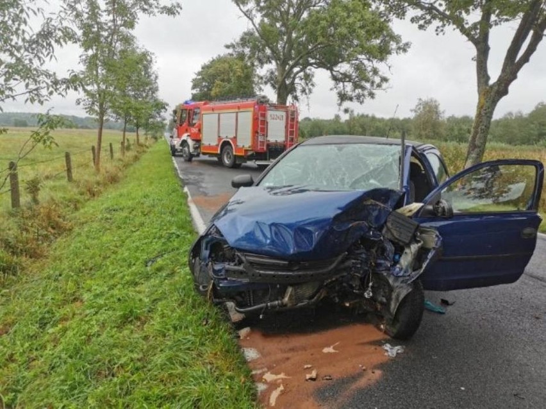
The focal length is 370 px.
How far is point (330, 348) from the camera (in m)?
2.801
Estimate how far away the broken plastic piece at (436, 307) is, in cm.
352.9
